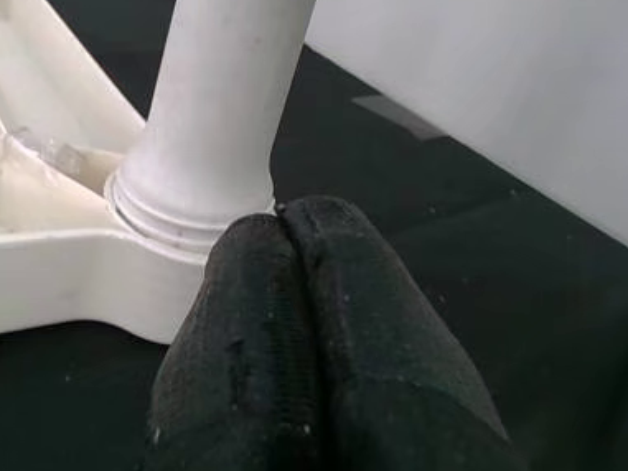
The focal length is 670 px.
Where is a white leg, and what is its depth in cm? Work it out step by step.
Pixel: (195, 175)
Edges: (167, 49), (287, 89)
Size in the image = √((287 - 167)² + (89 - 49)²) = 126 px
Real size ≈ 3.5 cm
Distance from the camera = focal length · real size / size in the image = 670 · 3.5 / 126 = 18.6 cm
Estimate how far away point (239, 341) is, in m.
0.065
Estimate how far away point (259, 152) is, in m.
0.195
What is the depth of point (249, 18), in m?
0.167
